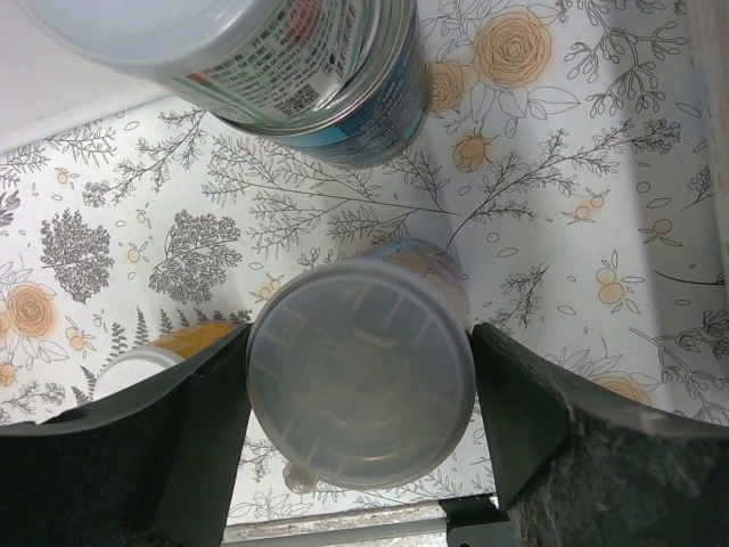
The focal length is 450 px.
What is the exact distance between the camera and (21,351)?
1.060 feet

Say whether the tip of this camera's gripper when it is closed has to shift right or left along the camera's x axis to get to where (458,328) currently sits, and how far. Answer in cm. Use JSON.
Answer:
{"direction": "right", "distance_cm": 2.4}

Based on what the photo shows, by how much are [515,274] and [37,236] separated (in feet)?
1.046

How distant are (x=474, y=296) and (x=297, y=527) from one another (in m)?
0.195

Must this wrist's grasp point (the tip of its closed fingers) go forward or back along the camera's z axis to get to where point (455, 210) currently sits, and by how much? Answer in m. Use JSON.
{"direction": "forward", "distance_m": 0.100}

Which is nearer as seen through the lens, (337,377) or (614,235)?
(337,377)

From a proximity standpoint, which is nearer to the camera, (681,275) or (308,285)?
(308,285)

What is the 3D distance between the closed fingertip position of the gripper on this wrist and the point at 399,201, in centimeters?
12.4

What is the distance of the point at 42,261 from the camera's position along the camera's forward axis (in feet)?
1.012

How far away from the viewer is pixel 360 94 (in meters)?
0.138

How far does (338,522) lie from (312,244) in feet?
0.598

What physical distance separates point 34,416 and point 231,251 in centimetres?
20.8

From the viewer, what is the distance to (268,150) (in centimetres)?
26.5

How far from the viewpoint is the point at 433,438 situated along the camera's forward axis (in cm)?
11.8

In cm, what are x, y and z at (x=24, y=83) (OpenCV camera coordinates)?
(-22.4, -12.7, 28.7)

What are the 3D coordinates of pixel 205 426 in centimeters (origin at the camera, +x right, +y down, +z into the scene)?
(-3.7, 3.3, 10.0)

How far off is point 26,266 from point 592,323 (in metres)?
0.372

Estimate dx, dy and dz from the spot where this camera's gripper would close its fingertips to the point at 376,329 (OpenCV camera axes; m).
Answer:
(0.003, -0.005, -0.033)

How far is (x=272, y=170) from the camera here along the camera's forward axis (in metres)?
0.266

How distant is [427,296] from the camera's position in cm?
11.3

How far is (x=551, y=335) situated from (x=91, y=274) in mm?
298

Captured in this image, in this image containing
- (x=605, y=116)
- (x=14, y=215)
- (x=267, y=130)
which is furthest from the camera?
(x=14, y=215)

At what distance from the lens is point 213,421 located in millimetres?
106

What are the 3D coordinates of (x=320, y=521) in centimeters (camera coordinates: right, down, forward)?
(-3.2, 16.0, 29.3)

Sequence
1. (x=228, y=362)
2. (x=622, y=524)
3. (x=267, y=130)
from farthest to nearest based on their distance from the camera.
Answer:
(x=267, y=130), (x=228, y=362), (x=622, y=524)

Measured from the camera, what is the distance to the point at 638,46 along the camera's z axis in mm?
220

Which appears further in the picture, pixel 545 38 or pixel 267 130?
pixel 545 38
